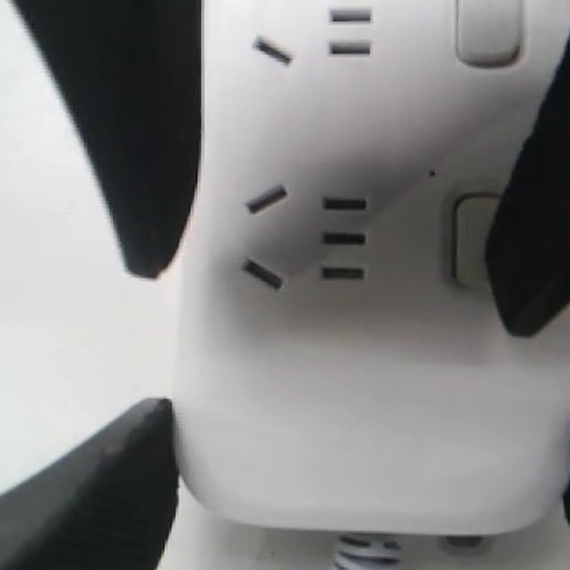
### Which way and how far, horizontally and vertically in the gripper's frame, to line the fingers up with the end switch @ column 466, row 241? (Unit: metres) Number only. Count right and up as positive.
(0.015, 0.040)

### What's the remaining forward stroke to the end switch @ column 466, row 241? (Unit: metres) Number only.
0.009

